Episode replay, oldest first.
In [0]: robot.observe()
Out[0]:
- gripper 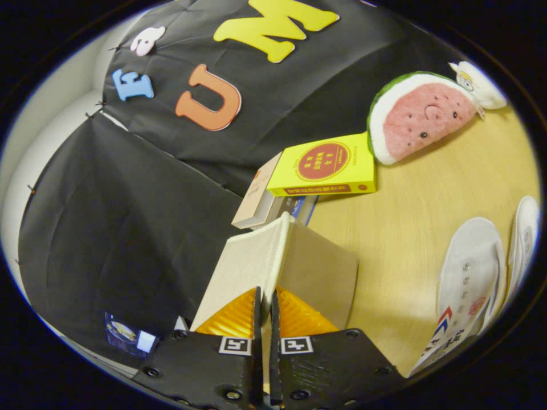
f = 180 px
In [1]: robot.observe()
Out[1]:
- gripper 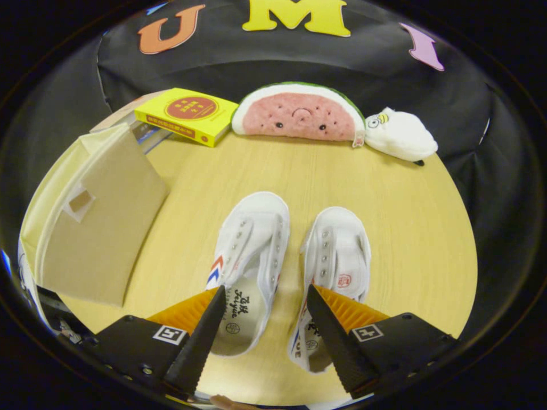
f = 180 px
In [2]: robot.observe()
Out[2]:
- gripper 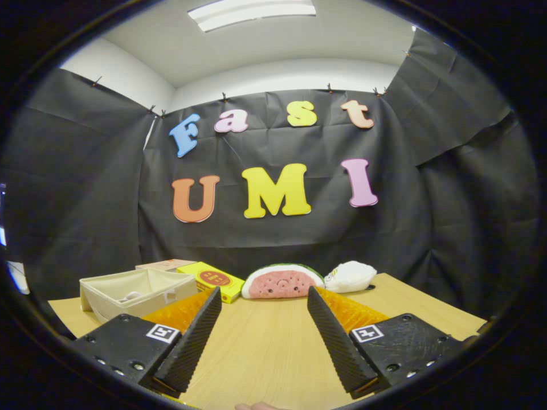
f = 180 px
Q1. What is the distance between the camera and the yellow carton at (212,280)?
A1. The picture puts the yellow carton at (212,280) at a depth of 62.0 centimeters.

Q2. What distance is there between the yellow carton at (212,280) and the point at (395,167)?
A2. The point at (395,167) lies at a distance from the yellow carton at (212,280) of about 114.3 centimeters.

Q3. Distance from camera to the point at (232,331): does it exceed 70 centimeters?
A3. No.

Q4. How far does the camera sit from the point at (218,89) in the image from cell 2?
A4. The point at (218,89) in the image from cell 2 sits 143.2 centimeters from the camera.

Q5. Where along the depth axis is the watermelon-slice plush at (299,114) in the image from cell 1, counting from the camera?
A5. Looking through the camera, the watermelon-slice plush at (299,114) in the image from cell 1 is about 32.7 centimeters away.

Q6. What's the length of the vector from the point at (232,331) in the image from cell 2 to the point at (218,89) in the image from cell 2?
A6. The Euclidean distance from the point at (232,331) in the image from cell 2 to the point at (218,89) in the image from cell 2 measures 207.1 centimeters.

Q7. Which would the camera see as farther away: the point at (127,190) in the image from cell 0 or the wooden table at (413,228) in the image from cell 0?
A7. For the point at (127,190) in the image from cell 0 versus the wooden table at (413,228) in the image from cell 0, the deeper object is the point at (127,190) in the image from cell 0.

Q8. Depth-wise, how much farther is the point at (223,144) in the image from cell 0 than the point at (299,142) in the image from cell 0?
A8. The distance from the camera to the point at (223,144) in the image from cell 0 exceeds that to the point at (299,142) in the image from cell 0 by 12.0 centimeters.

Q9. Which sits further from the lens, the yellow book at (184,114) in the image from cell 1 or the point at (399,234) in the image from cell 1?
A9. Of the point at (399,234) in the image from cell 1 and the yellow book at (184,114) in the image from cell 1, the one sitting further away is the yellow book at (184,114) in the image from cell 1.

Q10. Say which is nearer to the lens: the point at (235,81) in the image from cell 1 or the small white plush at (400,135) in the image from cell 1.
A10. Between the point at (235,81) in the image from cell 1 and the small white plush at (400,135) in the image from cell 1, the lens is nearest to the small white plush at (400,135) in the image from cell 1.

